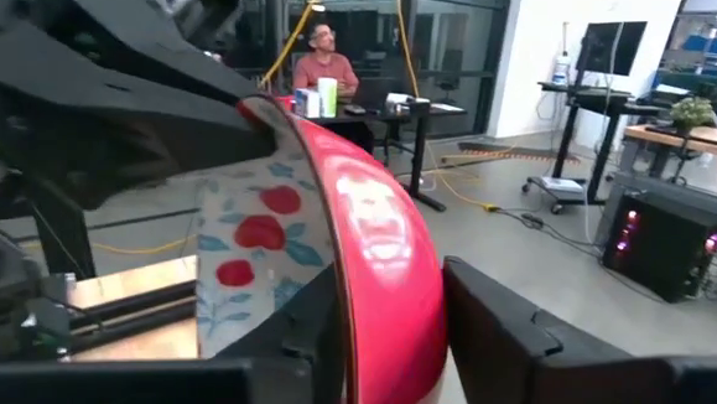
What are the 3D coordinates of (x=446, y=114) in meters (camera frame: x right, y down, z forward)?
(0.664, -0.656, 3.043)

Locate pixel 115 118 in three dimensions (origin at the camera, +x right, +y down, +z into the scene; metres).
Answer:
(-0.070, -0.024, 0.117)

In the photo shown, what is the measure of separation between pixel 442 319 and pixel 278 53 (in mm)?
3484

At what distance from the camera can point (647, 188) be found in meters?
2.61

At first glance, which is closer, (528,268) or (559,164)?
(528,268)

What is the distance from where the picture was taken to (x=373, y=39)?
12.971 feet

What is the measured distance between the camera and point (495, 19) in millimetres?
4542

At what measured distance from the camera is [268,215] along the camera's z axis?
5.87 inches

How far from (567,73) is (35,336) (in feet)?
12.87

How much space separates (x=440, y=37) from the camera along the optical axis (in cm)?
436.1

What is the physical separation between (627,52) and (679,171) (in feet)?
2.93

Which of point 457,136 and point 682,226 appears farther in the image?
point 457,136

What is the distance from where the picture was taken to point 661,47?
3668 millimetres

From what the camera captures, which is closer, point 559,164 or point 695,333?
point 695,333

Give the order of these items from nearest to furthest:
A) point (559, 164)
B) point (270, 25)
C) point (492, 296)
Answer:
point (492, 296) → point (270, 25) → point (559, 164)

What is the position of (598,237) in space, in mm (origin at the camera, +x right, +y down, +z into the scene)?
(1764, 259, 2931)

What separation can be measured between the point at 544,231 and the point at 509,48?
237.3cm

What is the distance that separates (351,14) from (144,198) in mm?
2452

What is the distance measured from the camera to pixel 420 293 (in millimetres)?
84

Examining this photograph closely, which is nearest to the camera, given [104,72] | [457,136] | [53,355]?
[104,72]

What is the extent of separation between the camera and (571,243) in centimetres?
299.3

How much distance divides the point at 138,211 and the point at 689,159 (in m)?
3.93

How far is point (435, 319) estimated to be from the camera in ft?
0.28
